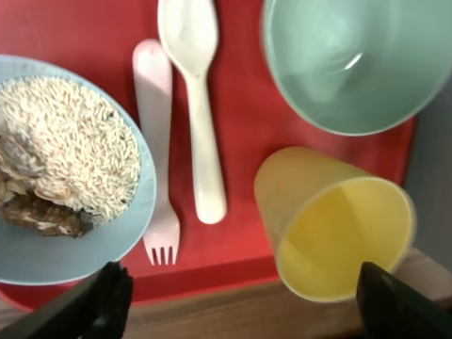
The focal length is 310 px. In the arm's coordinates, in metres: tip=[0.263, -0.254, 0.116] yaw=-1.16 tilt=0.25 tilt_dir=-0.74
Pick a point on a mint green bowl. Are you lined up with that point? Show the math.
Mint green bowl: pixel (362, 55)
Spot straight below the gripper: (203, 163)
Error right in the image ≈ 0.110 m
Error up in the image ≈ 0.068 m
Image right, in the arm's axes = (cos(yaw), sin(yaw)) = (cos(-1.16), sin(-1.16)) = (0.399, -0.917)
Image up, in the arm's axes = (-sin(yaw), cos(yaw)) = (0.917, 0.399)
Move = error right × image right + error up × image up = 0.110 × (0.399, -0.917) + 0.068 × (0.917, 0.399) = (0.106, -0.074) m
Target = tip + move = (0.263, -0.254) + (0.106, -0.074) = (0.369, -0.328) m
Distance to move = √(0.106² + (-0.074)²) = 0.129 m
Lined up (within 0.02 m)? 0.129 ≥ 0.02, so no
